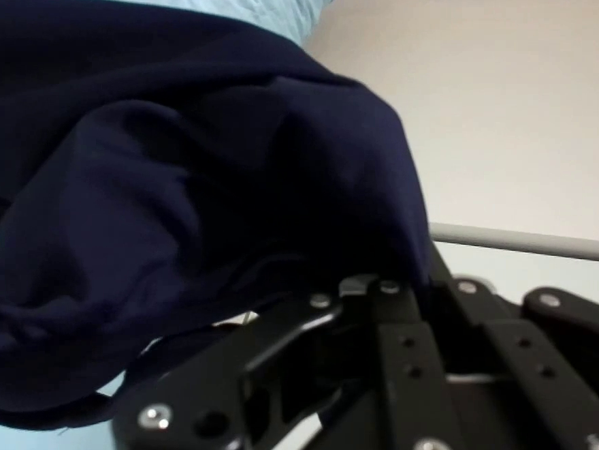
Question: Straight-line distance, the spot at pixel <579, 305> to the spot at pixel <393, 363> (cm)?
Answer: 5.5cm

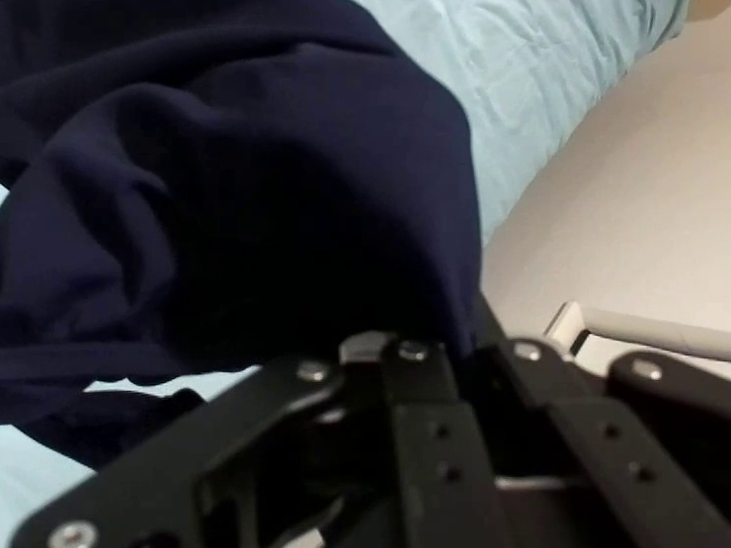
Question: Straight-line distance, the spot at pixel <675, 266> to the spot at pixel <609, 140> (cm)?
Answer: 47.9cm

